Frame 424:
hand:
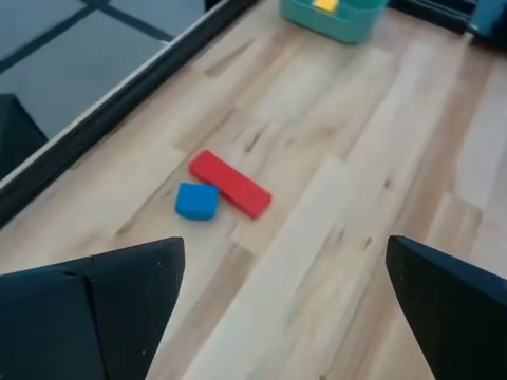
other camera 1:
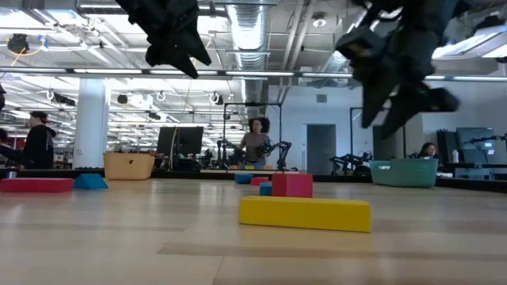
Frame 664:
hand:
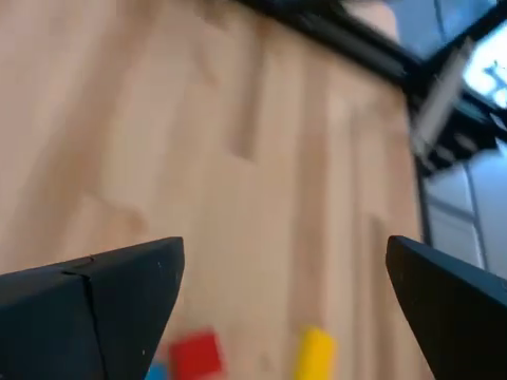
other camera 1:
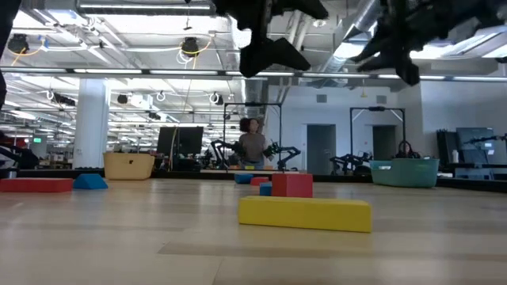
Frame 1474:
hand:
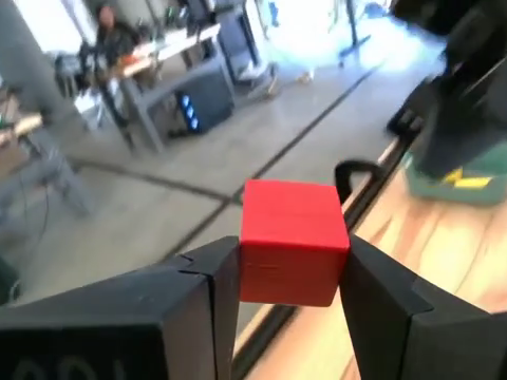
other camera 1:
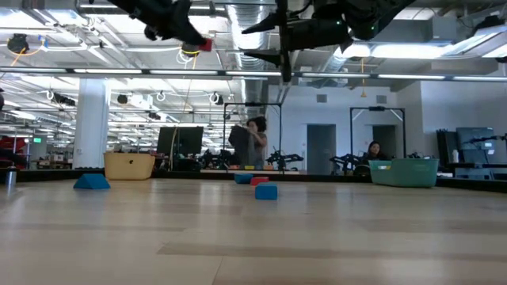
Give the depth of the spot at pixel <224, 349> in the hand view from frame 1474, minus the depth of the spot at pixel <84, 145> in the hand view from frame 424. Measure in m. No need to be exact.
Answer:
-0.30 meters
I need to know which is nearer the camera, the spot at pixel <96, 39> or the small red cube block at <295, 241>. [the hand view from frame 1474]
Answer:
the small red cube block at <295, 241>
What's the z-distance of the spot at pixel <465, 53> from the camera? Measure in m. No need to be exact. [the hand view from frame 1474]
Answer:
0.21 meters
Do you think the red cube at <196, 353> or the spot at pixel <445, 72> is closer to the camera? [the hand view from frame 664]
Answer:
the red cube at <196, 353>
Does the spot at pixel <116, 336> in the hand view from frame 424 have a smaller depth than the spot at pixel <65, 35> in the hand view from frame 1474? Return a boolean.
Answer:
true
